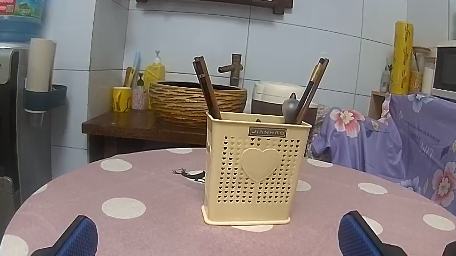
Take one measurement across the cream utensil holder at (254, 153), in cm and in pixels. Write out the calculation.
Actual size: about 13.5 cm
Edges: (206, 167), (299, 173)
Apparent size = sqrt((299 - 206)^2 + (173 - 167)^2) = 93 px
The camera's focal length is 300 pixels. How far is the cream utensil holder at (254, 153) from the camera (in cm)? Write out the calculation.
Distance = focal length * actual size / apparent size = 300 * 13.5 / 93 = 43.5 cm
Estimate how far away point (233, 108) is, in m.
1.084
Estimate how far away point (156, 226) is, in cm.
39.8
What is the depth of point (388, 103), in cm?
123.6
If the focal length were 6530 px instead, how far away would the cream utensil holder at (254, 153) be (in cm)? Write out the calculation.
Distance = focal length * actual size / apparent size = 6530 * 13.5 / 93 = 947.9 cm
